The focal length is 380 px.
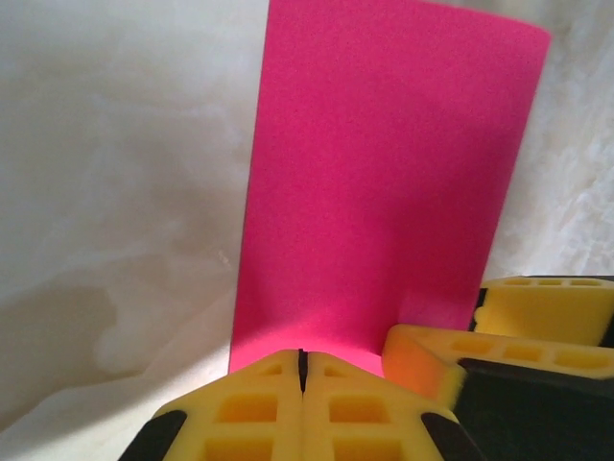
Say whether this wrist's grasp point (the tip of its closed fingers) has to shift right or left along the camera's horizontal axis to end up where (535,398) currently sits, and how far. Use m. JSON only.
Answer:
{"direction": "right", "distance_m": 0.047}

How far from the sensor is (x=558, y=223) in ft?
0.735

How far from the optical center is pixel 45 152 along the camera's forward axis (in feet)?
0.209

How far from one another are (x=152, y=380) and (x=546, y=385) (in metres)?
0.086

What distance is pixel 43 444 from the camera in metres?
0.078

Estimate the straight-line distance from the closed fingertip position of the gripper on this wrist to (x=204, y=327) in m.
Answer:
0.027

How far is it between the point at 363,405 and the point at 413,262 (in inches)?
2.61

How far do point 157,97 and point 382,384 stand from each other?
2.78 inches

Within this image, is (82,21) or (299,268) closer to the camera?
(82,21)

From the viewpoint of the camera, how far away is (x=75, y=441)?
8.2 cm

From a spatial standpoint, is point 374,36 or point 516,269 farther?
point 516,269

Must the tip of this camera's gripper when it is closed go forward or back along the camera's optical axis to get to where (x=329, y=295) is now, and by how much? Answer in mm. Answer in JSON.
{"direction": "forward", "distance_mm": 20}

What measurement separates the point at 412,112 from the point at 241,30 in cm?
5.6

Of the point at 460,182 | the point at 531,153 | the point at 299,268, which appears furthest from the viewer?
the point at 531,153

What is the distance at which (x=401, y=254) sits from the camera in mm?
125

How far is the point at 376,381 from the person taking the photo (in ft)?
0.244

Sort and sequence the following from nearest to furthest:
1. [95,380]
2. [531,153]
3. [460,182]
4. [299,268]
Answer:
[95,380], [299,268], [460,182], [531,153]

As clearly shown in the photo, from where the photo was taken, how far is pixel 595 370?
8.1 centimetres

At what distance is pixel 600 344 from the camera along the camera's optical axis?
137mm

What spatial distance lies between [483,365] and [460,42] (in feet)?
0.300

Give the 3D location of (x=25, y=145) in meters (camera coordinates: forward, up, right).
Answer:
(0.062, 0.015, -0.046)

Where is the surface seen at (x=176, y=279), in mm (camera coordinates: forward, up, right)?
(85, -10, -28)

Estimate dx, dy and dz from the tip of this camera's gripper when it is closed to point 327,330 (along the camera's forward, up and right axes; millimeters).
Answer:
(24, 4, 8)

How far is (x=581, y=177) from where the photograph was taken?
0.225 m

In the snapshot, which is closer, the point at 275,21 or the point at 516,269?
the point at 275,21

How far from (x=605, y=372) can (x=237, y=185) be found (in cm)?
8.9

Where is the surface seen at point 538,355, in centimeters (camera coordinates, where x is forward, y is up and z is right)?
(9.0, -2.9, 5.7)
